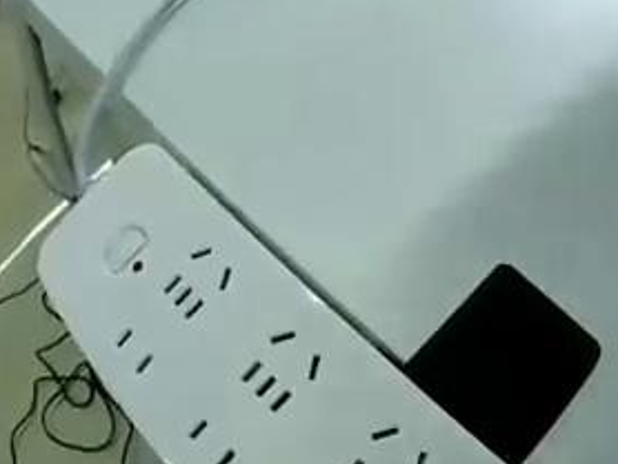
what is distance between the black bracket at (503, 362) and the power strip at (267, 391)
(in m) 0.077 m
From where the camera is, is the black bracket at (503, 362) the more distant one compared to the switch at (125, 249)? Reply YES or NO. NO
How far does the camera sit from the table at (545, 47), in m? 0.217 m
